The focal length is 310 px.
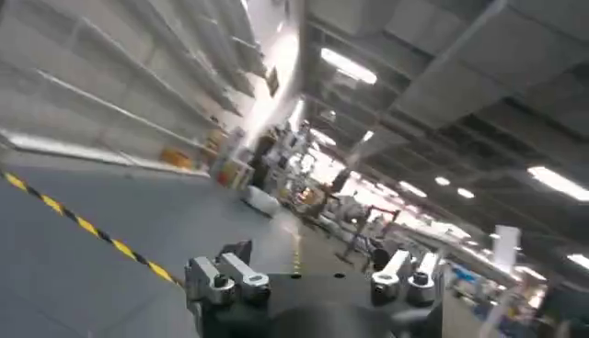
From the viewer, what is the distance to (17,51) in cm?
140.2

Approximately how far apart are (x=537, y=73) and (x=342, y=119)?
4686mm

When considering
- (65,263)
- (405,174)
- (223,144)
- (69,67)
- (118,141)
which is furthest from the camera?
(405,174)

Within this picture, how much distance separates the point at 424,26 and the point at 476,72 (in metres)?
1.005

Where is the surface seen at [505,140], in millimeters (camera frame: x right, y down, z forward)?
(3832, -627, 5574)

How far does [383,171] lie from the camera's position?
7800 mm

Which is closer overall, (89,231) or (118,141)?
(89,231)

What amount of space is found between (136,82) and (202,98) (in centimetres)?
116.7

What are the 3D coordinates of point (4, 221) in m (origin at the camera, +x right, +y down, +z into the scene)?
(-0.908, 0.145, 0.933)

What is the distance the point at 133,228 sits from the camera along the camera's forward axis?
148.1 centimetres

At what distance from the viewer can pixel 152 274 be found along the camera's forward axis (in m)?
1.152

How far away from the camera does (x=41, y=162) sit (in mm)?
1511

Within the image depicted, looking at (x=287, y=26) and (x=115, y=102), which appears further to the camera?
(x=287, y=26)

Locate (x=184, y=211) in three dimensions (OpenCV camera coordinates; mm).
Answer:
(-858, 278, 2298)

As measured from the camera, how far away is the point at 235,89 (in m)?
4.138

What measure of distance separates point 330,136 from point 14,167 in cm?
709.1

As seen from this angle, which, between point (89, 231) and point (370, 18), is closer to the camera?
point (89, 231)

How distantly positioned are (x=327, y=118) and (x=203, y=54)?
5174 mm

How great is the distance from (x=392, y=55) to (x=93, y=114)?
471.3cm

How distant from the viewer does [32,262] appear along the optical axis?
83.2 cm

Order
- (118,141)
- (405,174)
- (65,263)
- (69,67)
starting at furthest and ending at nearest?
(405,174), (118,141), (69,67), (65,263)

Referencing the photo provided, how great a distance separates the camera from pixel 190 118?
3405 mm

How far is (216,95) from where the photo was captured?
3544 mm
